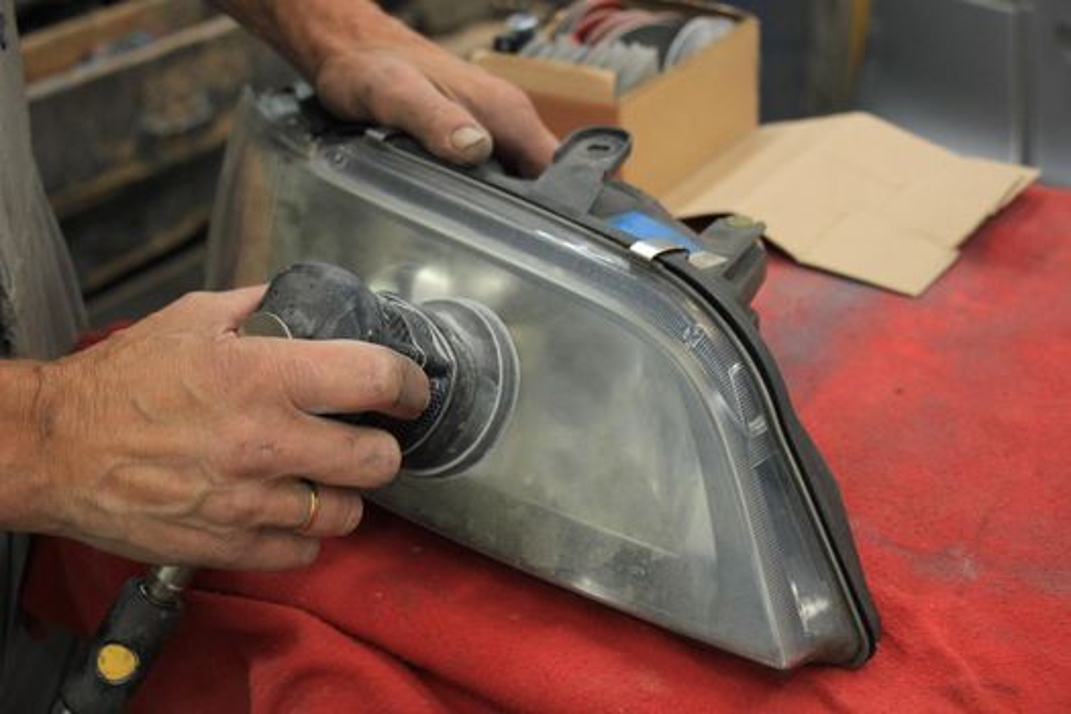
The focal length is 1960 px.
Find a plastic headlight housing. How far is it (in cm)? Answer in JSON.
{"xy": [602, 380], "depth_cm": 110.1}
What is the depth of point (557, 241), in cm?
113.6
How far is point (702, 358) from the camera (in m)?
1.086
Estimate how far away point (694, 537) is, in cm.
107.7
